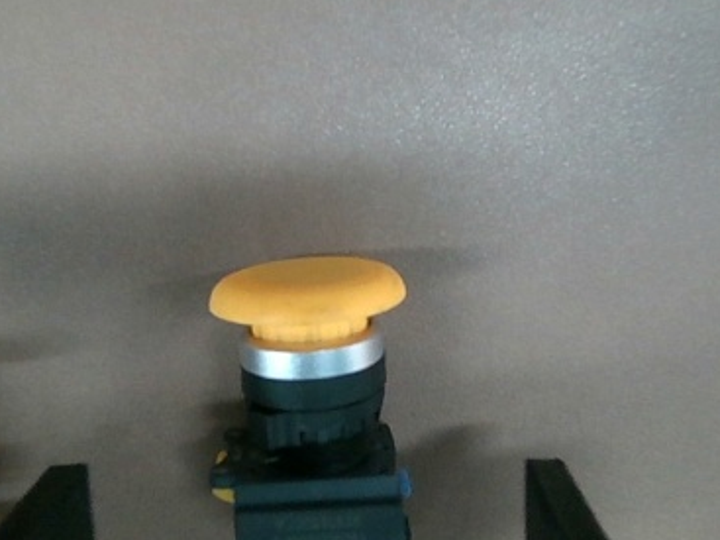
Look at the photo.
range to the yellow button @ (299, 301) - 15 centimetres
